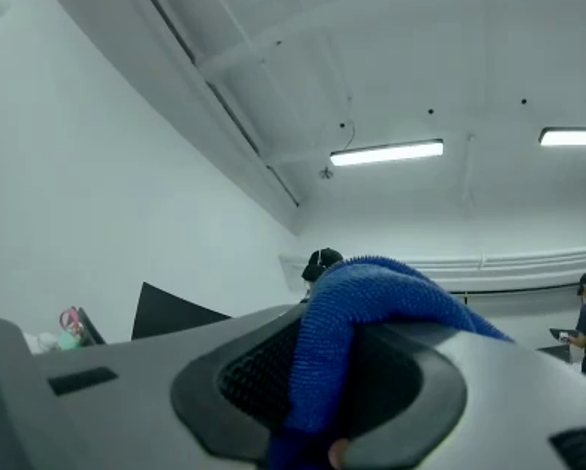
> Of the surface at (276, 73) and the surface at (260, 178), which has the smaller depth?
the surface at (276, 73)
> Of the surface at (315, 69) and the surface at (234, 239), which has the smaller depth?
the surface at (315, 69)
> How far is the surface at (218, 148) from me, looking through this camera? Answer in metres. No need to be exact.
2.6m
> please estimate depth for the surface at (260, 294)
Answer in metres. No need to be exact.
2.9m
> How far does the surface at (503, 324) lie from the point of view of this shot? Answer in metres. No need to be exact.
2.1m
> distance the surface at (260, 294) and the surface at (260, 178)
Answer in metres. No need to be exact.
1.6m
